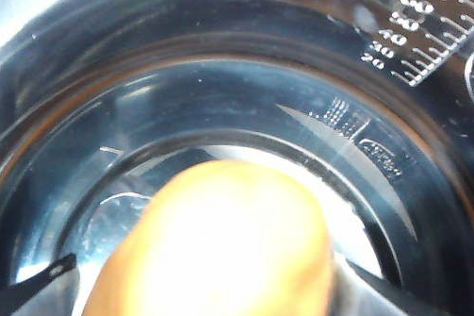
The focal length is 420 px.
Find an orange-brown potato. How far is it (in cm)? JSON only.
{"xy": [215, 287], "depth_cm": 9.6}
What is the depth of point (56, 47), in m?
0.11
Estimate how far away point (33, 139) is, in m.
0.14
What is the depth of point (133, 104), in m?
0.15
